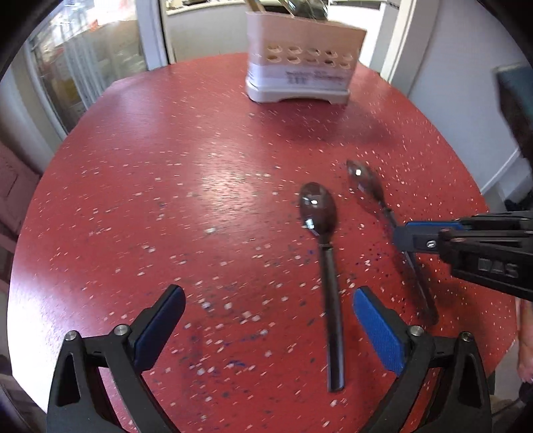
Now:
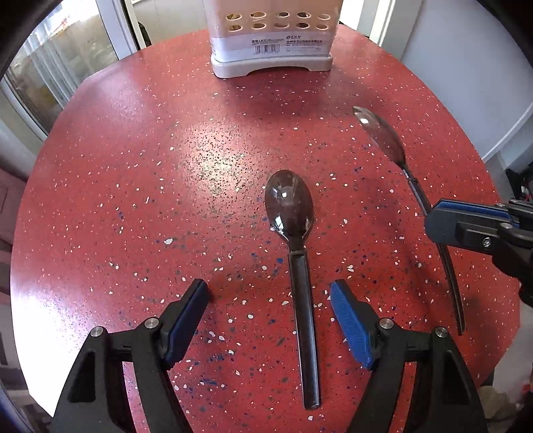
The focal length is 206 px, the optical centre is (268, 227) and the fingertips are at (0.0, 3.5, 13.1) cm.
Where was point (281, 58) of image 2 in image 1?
[308, 90]
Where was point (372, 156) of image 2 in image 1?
[383, 177]
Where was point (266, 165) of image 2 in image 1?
[296, 178]
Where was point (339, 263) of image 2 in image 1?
[359, 258]
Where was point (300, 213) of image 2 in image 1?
[327, 216]
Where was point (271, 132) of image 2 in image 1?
[300, 151]
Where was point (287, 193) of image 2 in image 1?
[316, 200]
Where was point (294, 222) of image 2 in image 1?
[322, 223]
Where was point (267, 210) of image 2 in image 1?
[300, 212]
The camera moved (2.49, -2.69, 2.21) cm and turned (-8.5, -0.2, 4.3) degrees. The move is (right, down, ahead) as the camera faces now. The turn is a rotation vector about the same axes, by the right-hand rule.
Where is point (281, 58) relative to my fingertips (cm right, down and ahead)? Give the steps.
In image 1: (308, 90)
Lens distortion: too large to triangulate
Depth ≈ 18.0 cm
Right of the camera ≈ 1.5 cm
Down from the camera ≈ -19.9 cm
From the fingertips = (right, down, depth) − fingertips = (1.5, -19.9, 18.0) − (0.0, 3.5, 13.1) = (1.5, -23.4, 4.9) cm
Between the fingers? no
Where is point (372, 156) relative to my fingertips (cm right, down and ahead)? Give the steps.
In image 1: (383, 177)
Lens distortion: significant, but it mostly cancels in the depth
Without the rotation = (383, 177) rotated by (8.5, 0.2, -4.3) degrees = (385, 134)
Disparity in y = 134 − 156 = -22 px
Pixels from centre = 134 − 227 = -93 px
Depth = (focal length × move down − pixels from centre × move ahead) / disparity = (206 × (-2.69) − (-93) × 2.21) / (-22) = (-554.14 − (-205.53)) / (-22) = -348.61 / (-22) = 15.8 cm
Right of the camera ≈ 9.2 cm
Down from the camera ≈ -6.3 cm
From the fingertips = (right, down, depth) − fingertips = (9.2, -6.3, 15.8) − (0.0, 3.5, 13.1) = (9.2, -9.8, 2.7) cm
Between the fingers? no
